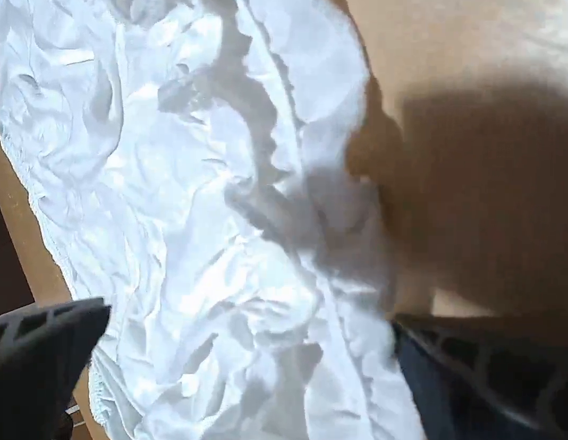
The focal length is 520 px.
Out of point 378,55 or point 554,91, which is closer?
point 554,91

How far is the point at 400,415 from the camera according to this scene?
12.6 centimetres

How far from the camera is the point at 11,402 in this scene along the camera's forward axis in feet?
0.261

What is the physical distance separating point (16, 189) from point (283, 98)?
0.514 m

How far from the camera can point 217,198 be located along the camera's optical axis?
0.514 ft

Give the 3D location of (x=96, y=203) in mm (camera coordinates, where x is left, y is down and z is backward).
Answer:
(97, -7, -263)

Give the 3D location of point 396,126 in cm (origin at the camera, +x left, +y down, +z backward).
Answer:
(-2.3, -1.8, -10.2)

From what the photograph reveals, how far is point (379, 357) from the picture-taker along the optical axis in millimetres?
124

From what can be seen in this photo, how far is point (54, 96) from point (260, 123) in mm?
191

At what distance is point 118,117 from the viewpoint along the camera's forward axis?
0.195 meters

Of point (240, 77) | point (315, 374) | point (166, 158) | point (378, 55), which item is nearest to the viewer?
point (378, 55)

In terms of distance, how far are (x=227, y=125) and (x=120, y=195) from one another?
116mm

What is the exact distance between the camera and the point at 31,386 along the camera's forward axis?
84mm

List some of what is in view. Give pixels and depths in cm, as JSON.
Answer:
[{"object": "hem cloth", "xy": [258, 376], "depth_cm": 14.9}]

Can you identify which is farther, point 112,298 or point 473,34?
point 112,298

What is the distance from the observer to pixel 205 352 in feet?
0.642

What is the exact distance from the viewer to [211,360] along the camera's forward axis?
0.196 m

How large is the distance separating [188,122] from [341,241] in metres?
0.065
